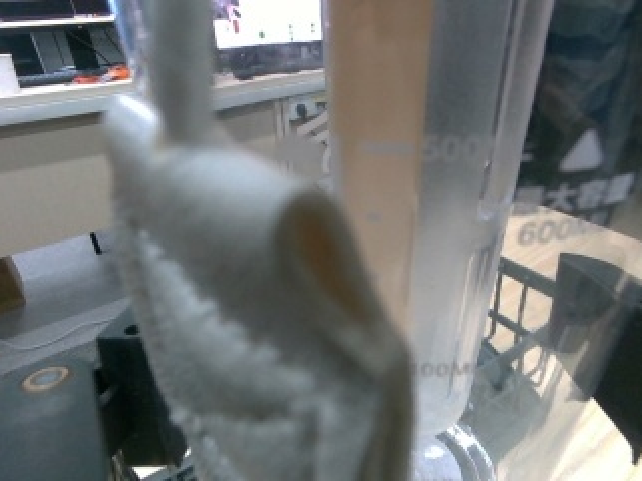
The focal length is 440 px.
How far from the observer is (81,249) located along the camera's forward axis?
2081mm

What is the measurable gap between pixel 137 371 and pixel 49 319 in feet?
5.860

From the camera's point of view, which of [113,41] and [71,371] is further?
[113,41]

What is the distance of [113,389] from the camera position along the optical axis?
71 mm

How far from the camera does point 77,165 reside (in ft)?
4.338

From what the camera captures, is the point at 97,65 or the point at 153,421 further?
the point at 97,65

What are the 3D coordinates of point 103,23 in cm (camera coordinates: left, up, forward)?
(80.1, 80.7, 166.6)

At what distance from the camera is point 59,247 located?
2111 mm

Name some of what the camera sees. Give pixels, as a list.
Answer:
- white fabric strap (235,301)
- bottle (456,201)

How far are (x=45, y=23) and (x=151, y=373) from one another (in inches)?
73.77

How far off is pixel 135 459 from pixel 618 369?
0.284 ft

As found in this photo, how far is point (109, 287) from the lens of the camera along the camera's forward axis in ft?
5.751

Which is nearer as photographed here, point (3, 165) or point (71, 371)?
point (71, 371)

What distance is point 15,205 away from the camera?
1.294 meters

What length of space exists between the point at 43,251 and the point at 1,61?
1068 millimetres

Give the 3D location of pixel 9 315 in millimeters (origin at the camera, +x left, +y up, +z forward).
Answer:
(1098, -266, 1621)

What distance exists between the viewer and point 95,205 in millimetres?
1409

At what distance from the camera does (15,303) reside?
169.5 cm
